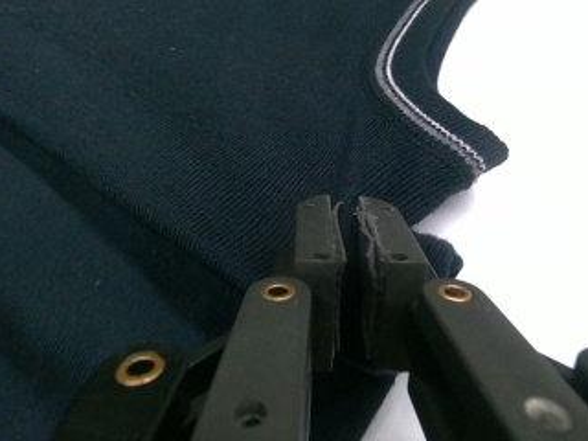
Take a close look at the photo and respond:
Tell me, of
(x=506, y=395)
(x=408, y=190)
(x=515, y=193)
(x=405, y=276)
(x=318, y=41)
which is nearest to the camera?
(x=506, y=395)

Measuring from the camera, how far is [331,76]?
18.0 centimetres

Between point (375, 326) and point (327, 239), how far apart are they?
2.0cm

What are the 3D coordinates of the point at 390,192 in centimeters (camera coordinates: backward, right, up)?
(-12.5, 3.1, 0.9)

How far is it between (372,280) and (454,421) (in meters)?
0.03

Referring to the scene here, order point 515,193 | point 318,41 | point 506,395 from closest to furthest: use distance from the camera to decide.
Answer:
point 506,395
point 515,193
point 318,41

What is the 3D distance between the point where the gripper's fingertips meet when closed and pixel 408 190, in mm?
31

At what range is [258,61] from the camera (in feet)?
0.62

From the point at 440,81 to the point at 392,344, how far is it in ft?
0.53

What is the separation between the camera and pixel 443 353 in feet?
0.20

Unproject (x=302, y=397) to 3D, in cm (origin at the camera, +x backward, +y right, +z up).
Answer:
(-5.0, 0.1, -2.2)

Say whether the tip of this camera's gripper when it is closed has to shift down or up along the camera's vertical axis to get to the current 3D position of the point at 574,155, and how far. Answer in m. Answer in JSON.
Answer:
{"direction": "up", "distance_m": 0.035}

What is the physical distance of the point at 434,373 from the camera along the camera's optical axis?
0.06m

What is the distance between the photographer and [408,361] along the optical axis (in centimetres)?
7.8

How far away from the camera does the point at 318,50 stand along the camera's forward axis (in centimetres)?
19.3

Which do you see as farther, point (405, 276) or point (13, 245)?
point (13, 245)

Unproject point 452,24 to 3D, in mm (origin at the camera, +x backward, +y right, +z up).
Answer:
(-204, 83, 102)

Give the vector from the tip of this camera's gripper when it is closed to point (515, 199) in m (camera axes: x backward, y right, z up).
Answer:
(-0.045, 0.076, 0.015)

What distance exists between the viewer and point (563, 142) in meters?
0.17

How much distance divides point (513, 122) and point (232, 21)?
0.15 m

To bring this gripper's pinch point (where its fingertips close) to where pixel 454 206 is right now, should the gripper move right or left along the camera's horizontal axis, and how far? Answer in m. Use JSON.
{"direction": "right", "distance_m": 0.050}

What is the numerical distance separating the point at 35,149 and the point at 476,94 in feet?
0.66

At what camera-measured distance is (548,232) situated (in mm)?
148

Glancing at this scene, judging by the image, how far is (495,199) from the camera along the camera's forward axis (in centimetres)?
15.8

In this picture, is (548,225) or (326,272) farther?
(548,225)

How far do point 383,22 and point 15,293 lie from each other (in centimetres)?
19.3

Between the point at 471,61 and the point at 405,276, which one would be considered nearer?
the point at 405,276
